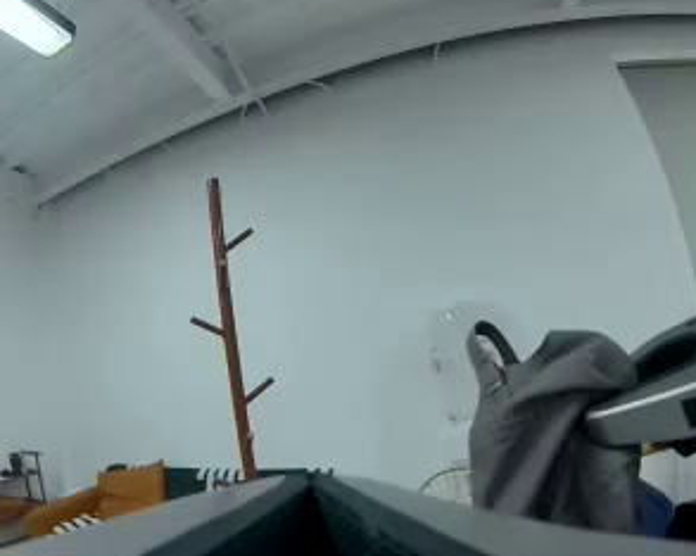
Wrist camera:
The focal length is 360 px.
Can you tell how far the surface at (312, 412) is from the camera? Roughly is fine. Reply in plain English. Estimated at 1.7 metres.
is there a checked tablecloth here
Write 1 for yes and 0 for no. 0
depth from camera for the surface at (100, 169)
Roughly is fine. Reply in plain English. About 2.1 metres.
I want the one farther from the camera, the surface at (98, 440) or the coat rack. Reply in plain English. That would be the surface at (98, 440).
